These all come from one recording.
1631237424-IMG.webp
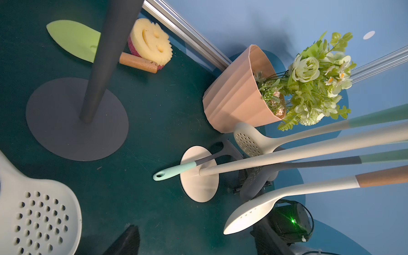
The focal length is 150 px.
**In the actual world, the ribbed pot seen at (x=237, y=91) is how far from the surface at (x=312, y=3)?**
The surface at (x=312, y=3) lies at a distance from the ribbed pot seen at (x=237, y=91) of about 10.8 inches.

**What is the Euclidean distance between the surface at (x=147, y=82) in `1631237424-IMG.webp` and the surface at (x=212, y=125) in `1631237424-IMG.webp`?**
The segment joining the surface at (x=147, y=82) in `1631237424-IMG.webp` and the surface at (x=212, y=125) in `1631237424-IMG.webp` has a length of 8.8 inches.

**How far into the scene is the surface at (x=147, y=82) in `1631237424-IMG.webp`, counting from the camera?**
The depth at the surface at (x=147, y=82) in `1631237424-IMG.webp` is 14.4 inches.

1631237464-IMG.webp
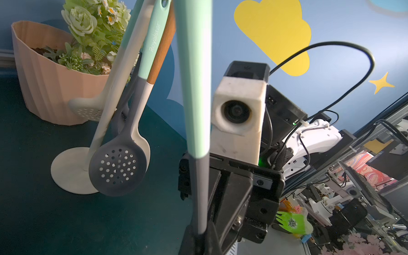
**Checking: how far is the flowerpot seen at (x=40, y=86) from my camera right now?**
In this image, the depth of the flowerpot seen at (x=40, y=86) is roughly 13.2 inches.

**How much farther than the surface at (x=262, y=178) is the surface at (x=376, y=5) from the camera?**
The camera's distance to the surface at (x=376, y=5) is greater than its distance to the surface at (x=262, y=178) by 15.4 inches.

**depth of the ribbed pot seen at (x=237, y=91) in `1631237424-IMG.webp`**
The camera is separated from the ribbed pot seen at (x=237, y=91) in `1631237424-IMG.webp` by 14.8 inches.

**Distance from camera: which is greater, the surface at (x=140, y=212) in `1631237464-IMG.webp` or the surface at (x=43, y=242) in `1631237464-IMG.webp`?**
Looking at the surface at (x=140, y=212) in `1631237464-IMG.webp` and the surface at (x=43, y=242) in `1631237464-IMG.webp`, the one further back is the surface at (x=140, y=212) in `1631237464-IMG.webp`.

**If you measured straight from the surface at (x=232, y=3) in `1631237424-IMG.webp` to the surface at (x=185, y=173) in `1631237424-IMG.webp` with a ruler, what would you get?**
The vector from the surface at (x=232, y=3) in `1631237424-IMG.webp` to the surface at (x=185, y=173) in `1631237424-IMG.webp` has a length of 15.9 inches.

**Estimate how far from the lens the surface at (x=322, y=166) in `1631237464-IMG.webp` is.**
The surface at (x=322, y=166) in `1631237464-IMG.webp` sits 16.2 inches from the camera.

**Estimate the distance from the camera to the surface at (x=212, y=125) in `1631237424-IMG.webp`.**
The photo places the surface at (x=212, y=125) in `1631237424-IMG.webp` at a depth of 19.2 inches.

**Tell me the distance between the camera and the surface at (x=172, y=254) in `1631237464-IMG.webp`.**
Seen from the camera, the surface at (x=172, y=254) in `1631237464-IMG.webp` lies at a depth of 14.1 inches.

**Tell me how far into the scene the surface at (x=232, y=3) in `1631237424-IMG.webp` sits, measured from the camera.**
The depth of the surface at (x=232, y=3) in `1631237424-IMG.webp` is 15.7 inches.

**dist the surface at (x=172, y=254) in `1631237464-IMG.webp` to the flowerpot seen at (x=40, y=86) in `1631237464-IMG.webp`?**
The flowerpot seen at (x=40, y=86) in `1631237464-IMG.webp` lies at a distance from the surface at (x=172, y=254) in `1631237464-IMG.webp` of about 19.0 inches.

